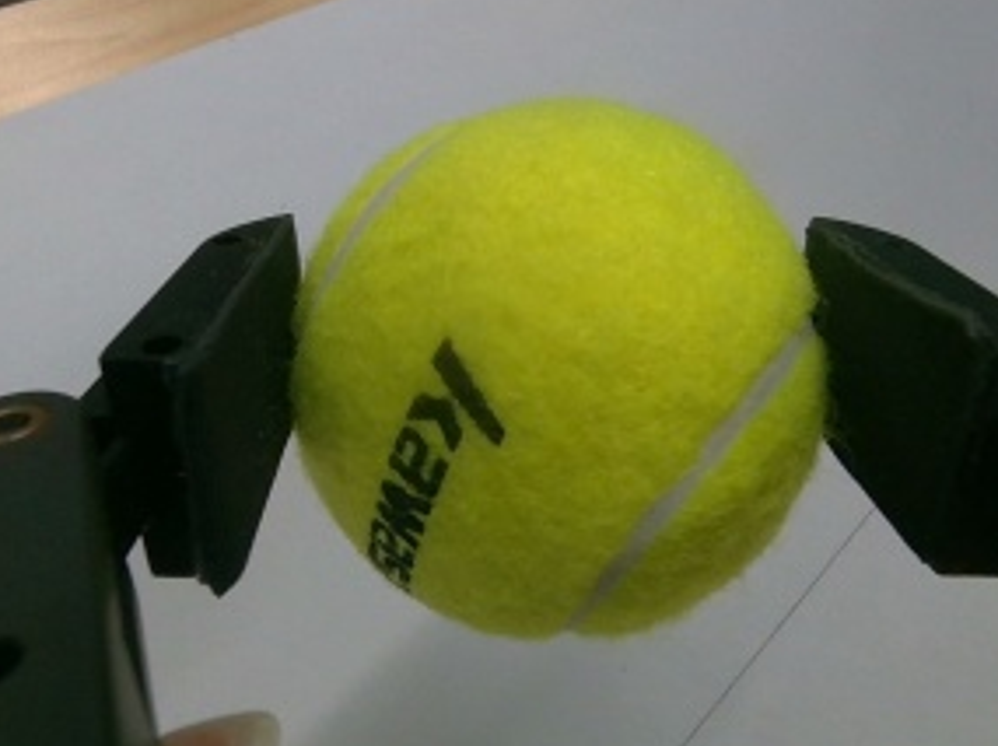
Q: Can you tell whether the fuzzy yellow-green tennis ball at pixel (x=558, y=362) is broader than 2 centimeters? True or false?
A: True.
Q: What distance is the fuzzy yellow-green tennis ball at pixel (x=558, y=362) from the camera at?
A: Roughly 6.1 centimeters.
